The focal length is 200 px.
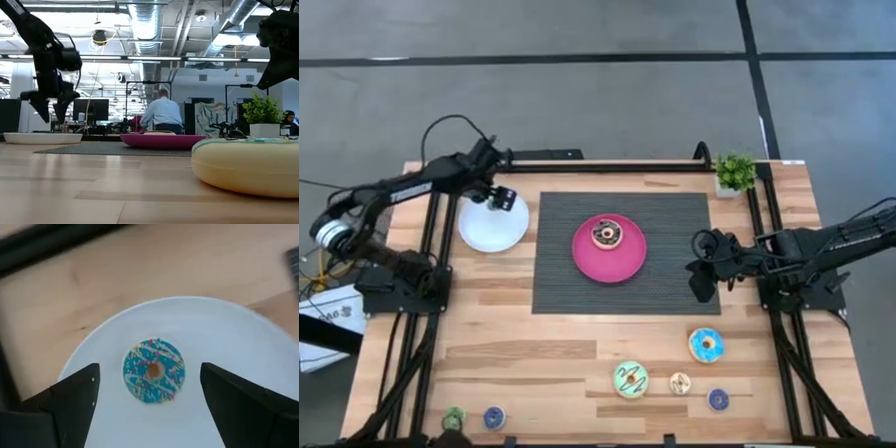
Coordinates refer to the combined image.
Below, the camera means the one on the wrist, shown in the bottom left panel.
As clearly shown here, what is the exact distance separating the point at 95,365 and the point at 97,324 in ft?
0.22

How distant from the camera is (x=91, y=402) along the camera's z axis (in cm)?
9.0

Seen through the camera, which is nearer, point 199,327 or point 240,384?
point 240,384

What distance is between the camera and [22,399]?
0.527 feet

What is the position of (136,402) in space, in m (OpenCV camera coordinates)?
(-0.009, 0.047, 0.143)

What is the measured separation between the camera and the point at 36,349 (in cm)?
16.2

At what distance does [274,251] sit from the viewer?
6.44 inches

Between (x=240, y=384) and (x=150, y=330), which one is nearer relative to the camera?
(x=240, y=384)

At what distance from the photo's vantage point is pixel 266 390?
0.251ft

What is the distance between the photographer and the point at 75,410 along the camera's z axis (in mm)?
71

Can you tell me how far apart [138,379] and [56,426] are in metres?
0.09

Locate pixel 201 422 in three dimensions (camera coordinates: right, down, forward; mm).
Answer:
(37, 62, 146)

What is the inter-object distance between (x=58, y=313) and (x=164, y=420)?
0.389 feet

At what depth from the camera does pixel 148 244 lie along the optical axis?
0.16 m

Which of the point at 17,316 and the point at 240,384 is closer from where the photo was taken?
the point at 240,384

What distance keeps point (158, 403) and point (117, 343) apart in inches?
2.03

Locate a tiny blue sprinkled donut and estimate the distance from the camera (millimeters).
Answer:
(154, 370), 143 millimeters

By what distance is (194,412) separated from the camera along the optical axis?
145 mm
